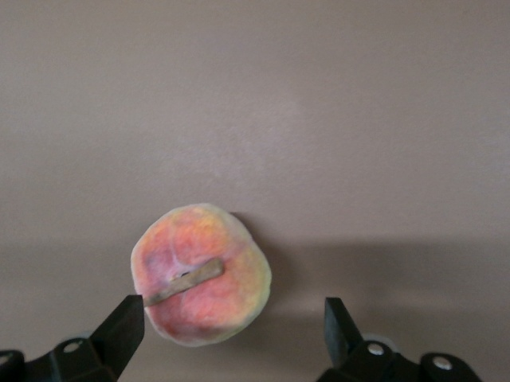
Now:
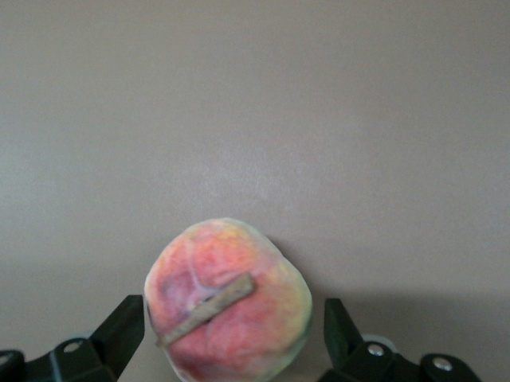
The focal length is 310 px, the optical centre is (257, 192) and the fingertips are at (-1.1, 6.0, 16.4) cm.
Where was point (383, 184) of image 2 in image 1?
[319, 157]
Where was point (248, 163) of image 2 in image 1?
[201, 146]
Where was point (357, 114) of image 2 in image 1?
[295, 94]
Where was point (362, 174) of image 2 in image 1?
[301, 149]
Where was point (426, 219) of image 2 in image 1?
[356, 185]
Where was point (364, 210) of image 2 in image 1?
[304, 181]
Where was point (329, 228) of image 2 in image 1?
[275, 199]
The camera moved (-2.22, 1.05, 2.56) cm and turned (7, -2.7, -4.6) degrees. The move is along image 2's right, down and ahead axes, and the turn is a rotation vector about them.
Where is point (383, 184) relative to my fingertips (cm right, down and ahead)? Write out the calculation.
Match in image 1: (319, 157)
Lens distortion: small
Corrected for the turn = (319, 157) rotated by (-7, 2.7, 4.6) degrees = (335, 201)
Parallax in x = 335 − 383 = -48 px
Pixels from centre = 335 − 257 = 78 px
Depth = (focal length × move right − pixels from centre × move ahead) / parallax = (310 × (-2.22) − 78 × 2.56) / (-48) = (-688.2 − 199.68) / (-48) = -887.88 / (-48) = 18.5 cm
Right of the camera = (x − centre x) × depth / focal length = (383 − 257) × 18.5 / 310 = 7.5 cm
Down from the camera = (y − centre y) × depth / focal length = (184 − 192) × 18.5 / 310 = -0.5 cm
Offset = (right, down, depth) − fingertips = (7.5, -0.5, 18.5) − (-1.1, 6.0, 16.4) = (8.6, -6.5, 2.1) cm
If I closed now, would that point be between the fingertips? no
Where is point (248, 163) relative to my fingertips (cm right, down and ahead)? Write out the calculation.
Match in image 1: (201, 146)
Lens distortion: small
Corrected for the turn = (201, 146) rotated by (-7, 2.7, 4.6) degrees = (219, 181)
Parallax in x = 219 − 248 = -29 px
Pixels from centre = 219 − 257 = -38 px
Depth = (focal length × move right − pixels from centre × move ahead) / parallax = (310 × (-2.22) − (-38) × 2.56) / (-29) = (-688.2 − (-97.28)) / (-29) = -590.92 / (-29) = 20.4 cm
Right of the camera = (x − centre x) × depth / focal length = (248 − 257) × 20.4 / 310 = -0.6 cm
Down from the camera = (y − centre y) × depth / focal length = (163 − 192) × 20.4 / 310 = -1.9 cm
Offset = (right, down, depth) − fingertips = (-0.6, -1.9, 20.4) − (-1.1, 6.0, 16.4) = (0.5, -7.9, 4.0) cm
If I closed now, would that point be between the fingertips? no
